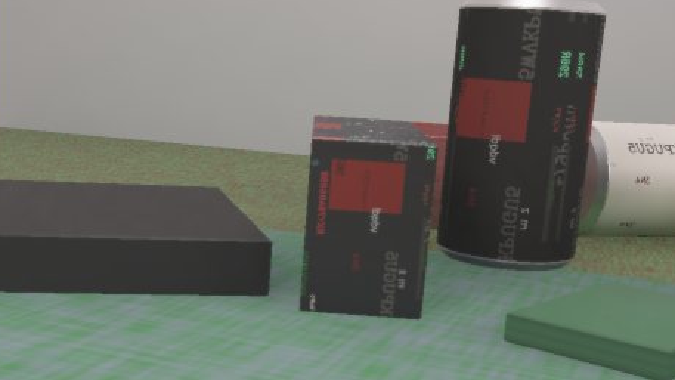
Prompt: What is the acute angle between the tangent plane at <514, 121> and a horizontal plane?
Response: 90 degrees.

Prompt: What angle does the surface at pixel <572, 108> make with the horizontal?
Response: 90 degrees.

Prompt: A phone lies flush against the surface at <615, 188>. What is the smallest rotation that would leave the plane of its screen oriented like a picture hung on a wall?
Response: 2 degrees.

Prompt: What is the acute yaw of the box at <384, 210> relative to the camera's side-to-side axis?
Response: 89 degrees.

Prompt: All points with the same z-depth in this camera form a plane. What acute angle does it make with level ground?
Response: 82 degrees.

